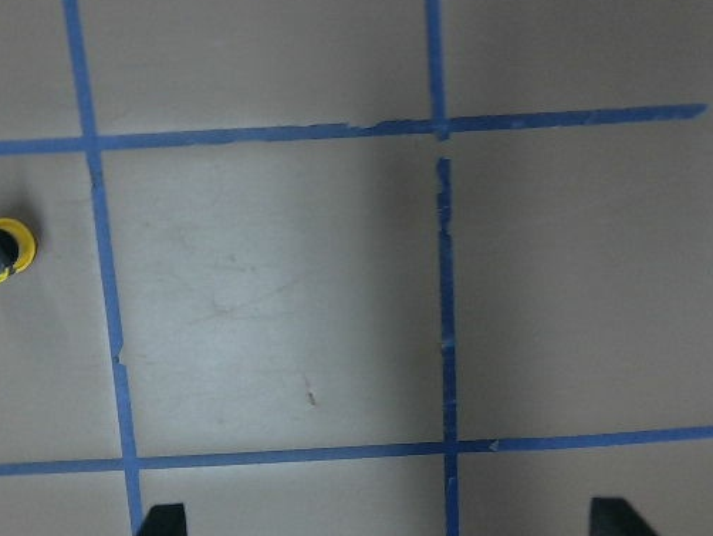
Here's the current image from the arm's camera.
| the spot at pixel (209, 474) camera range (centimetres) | 49.6 |
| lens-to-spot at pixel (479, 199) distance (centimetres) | 47.0 |
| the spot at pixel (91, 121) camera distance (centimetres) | 44.5 |
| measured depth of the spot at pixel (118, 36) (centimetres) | 43.7 |
